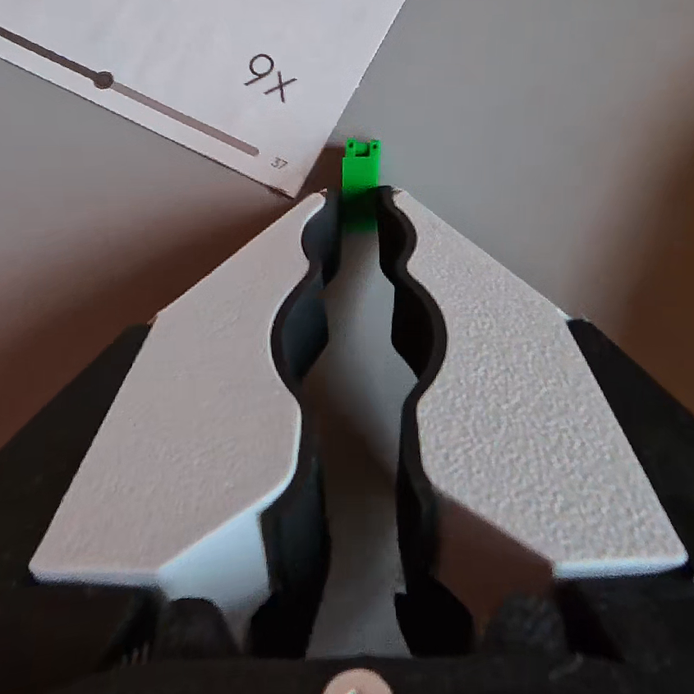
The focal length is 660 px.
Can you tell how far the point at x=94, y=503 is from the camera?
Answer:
0.074m
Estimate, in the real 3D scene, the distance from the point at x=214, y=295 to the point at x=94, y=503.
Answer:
0.037m
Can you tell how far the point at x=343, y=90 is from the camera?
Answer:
0.157m
